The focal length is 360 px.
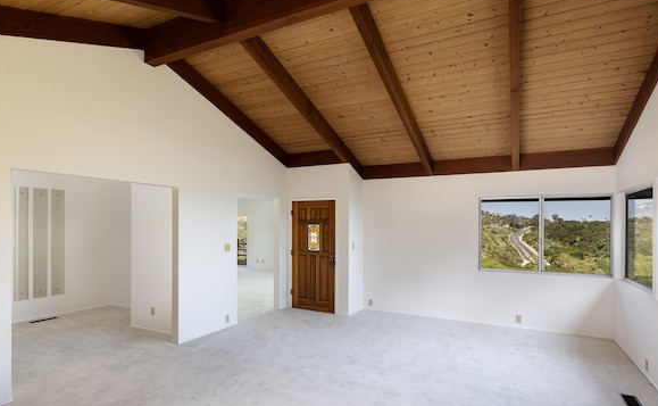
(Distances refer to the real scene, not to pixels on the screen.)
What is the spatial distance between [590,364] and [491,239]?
7.18ft

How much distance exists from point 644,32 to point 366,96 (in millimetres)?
2844

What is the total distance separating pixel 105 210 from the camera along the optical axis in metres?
6.84

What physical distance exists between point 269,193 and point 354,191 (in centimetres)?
150

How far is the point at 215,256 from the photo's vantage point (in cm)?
527

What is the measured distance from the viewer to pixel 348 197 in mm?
6256

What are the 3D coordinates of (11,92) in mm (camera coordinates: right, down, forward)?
(-2835, -985, 3223)

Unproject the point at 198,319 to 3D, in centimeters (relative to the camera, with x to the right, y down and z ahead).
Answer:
(-182, 161, 498)

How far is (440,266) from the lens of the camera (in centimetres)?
609

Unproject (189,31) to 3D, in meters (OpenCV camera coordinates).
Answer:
(-1.52, -1.86, 3.93)

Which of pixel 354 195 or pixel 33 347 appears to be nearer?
pixel 33 347

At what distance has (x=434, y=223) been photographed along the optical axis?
616 centimetres

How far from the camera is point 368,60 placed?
13.8ft

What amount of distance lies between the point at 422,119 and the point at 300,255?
10.9ft

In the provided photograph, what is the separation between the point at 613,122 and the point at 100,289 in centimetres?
863

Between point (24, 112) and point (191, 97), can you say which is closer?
point (24, 112)

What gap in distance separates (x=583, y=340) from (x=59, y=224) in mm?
8465

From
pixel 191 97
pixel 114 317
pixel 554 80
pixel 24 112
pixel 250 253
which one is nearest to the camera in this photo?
pixel 24 112

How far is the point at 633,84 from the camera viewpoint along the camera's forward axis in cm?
398

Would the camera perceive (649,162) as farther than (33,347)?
No

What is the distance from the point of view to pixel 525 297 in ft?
18.0

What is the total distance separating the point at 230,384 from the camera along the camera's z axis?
3538 mm

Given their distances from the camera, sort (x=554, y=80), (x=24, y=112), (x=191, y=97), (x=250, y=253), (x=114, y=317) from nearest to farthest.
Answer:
(x=24, y=112) → (x=554, y=80) → (x=191, y=97) → (x=114, y=317) → (x=250, y=253)
